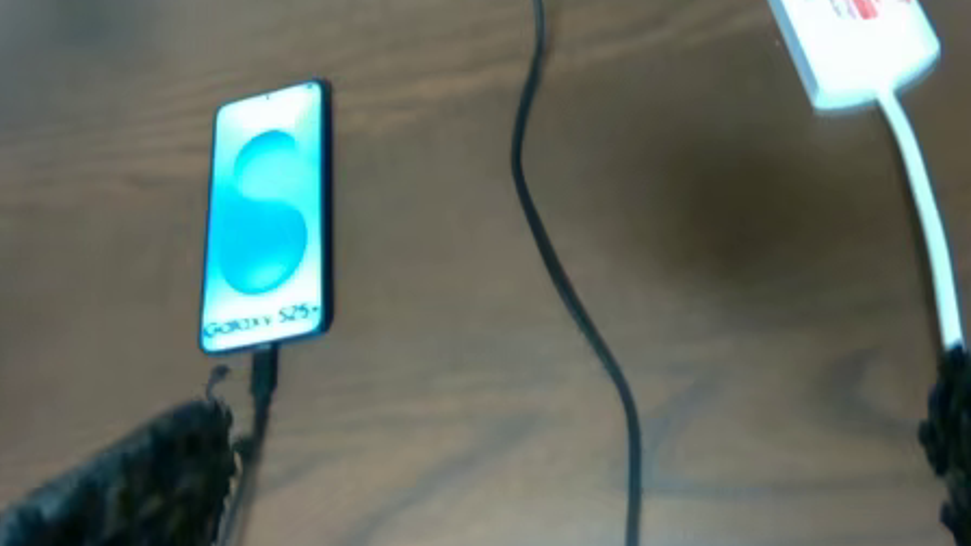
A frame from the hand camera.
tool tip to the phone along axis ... 26.4 cm
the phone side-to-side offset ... left 15.6 cm
